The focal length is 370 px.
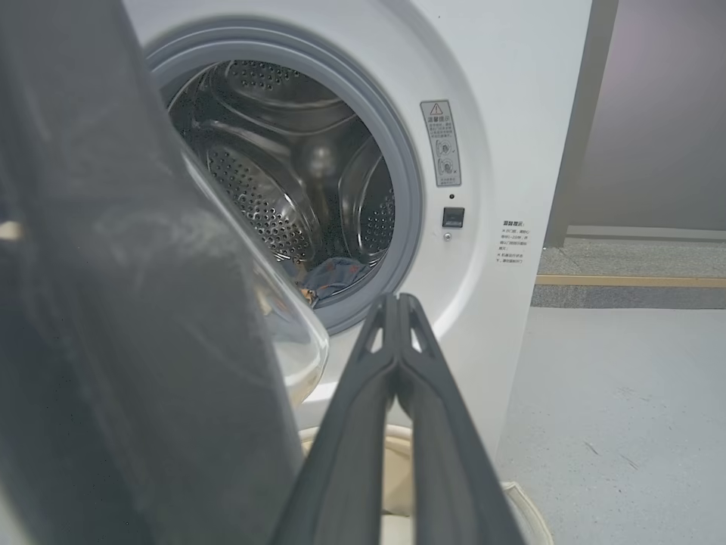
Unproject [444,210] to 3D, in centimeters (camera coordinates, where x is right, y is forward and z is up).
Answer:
(8.6, 38.4, 6.5)

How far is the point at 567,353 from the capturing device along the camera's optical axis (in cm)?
94.5

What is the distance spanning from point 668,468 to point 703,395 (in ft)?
0.937

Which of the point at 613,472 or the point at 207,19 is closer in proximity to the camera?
the point at 207,19

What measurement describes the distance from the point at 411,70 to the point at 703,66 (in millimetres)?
1337

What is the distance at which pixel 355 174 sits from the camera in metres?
0.742

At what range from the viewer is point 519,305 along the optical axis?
1.336 ft

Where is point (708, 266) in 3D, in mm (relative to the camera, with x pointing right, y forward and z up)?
(1217, 1144, 18)

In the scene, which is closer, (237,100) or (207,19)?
(207,19)

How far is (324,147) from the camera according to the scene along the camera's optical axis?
725 millimetres

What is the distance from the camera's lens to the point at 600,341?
98.8 cm

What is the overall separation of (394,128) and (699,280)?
1.299 metres

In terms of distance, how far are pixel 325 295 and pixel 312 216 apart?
0.329 meters

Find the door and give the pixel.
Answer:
(78, 303)

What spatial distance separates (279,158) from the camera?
74.3 centimetres

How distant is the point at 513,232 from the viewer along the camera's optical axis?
37.0 centimetres

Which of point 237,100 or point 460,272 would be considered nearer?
point 460,272

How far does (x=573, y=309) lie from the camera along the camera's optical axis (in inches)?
45.20
